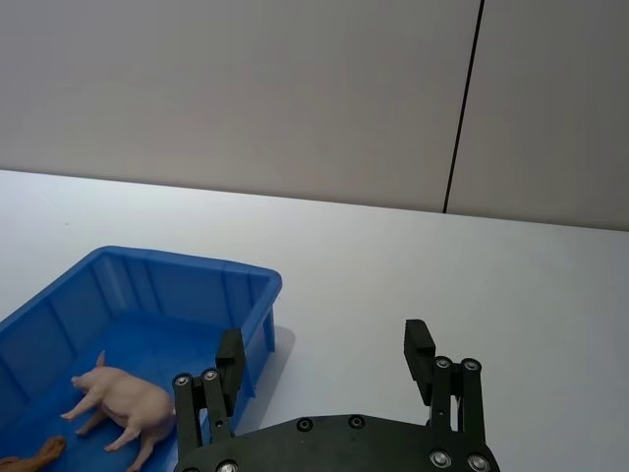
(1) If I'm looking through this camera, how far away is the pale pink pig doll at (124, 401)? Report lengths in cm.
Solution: I'd estimate 26.1 cm.
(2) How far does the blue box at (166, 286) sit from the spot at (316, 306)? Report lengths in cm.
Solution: About 14.1 cm.
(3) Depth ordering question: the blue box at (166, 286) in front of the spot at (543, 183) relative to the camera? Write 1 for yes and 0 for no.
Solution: 1
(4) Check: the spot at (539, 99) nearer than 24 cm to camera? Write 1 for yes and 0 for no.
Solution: 0
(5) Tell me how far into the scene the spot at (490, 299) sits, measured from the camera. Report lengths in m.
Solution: Close to 0.386 m.
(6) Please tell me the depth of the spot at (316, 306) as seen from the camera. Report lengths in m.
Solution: 0.381 m or so.
